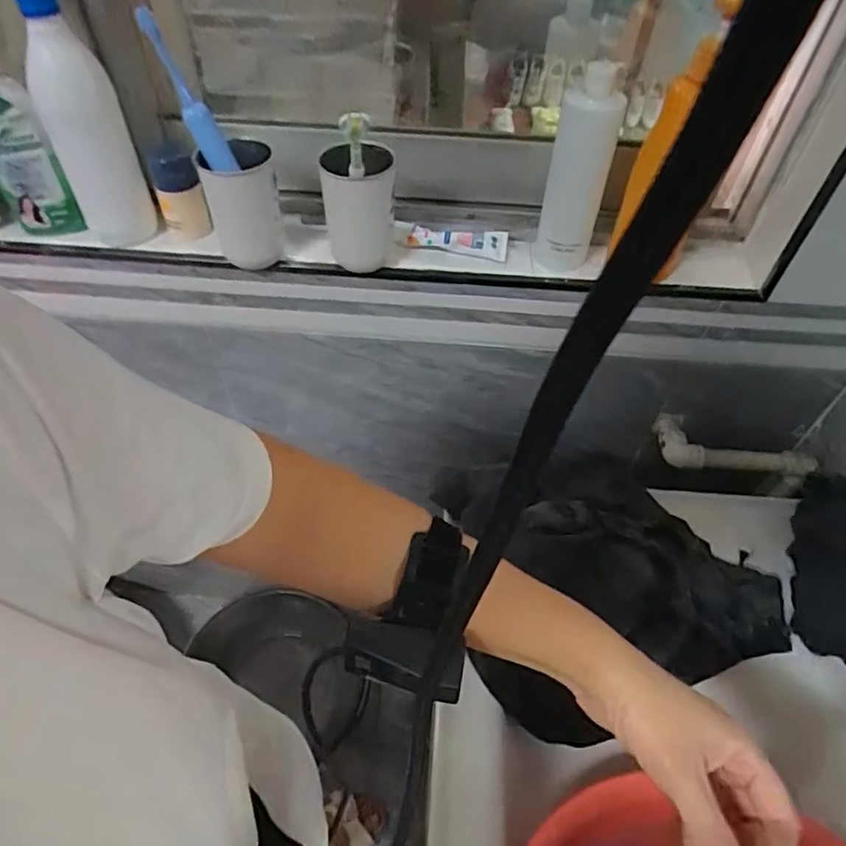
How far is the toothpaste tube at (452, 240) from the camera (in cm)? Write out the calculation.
Edge pixels: (396, 238), (507, 248)
Physical size ≈ 14.0 cm
Size in pixels = √((507 − 396)² + (248 − 238)²) = 111 px
Focal length ≈ 590 px
Distance = focal length × physical size ÷ size in pixels = 590 × 14.0 ÷ 111 = 74.4 cm
